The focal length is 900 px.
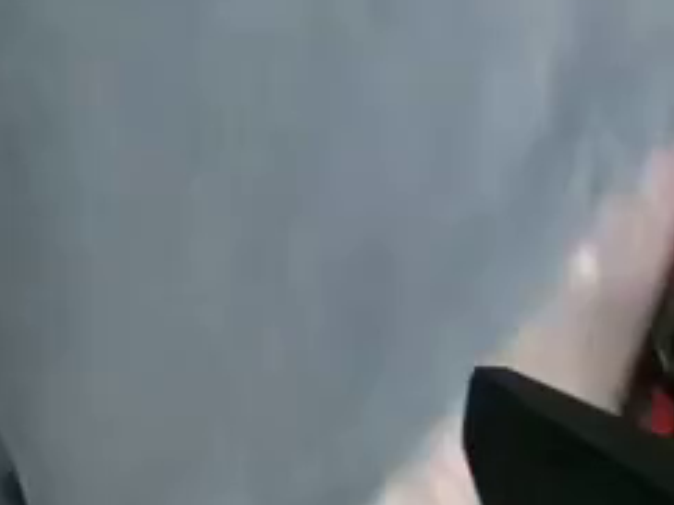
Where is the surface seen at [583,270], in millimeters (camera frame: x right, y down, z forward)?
(102, 8, 421)

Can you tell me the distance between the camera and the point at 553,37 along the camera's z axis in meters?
0.30

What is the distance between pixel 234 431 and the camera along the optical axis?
19.5 cm

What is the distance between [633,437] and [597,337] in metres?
0.35

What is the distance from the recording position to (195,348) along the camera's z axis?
0.19 meters

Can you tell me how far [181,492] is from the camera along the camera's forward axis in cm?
18.4

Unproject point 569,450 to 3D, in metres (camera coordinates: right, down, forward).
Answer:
(0.021, 0.019, 0.092)

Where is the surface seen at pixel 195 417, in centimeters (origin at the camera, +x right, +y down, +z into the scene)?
(-3.0, 3.5, 18.6)

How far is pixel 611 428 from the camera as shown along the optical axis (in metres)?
0.09

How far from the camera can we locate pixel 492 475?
10.7 cm

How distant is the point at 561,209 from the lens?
30.1cm

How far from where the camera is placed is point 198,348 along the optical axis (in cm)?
18.6

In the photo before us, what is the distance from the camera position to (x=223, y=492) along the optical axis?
19.3cm
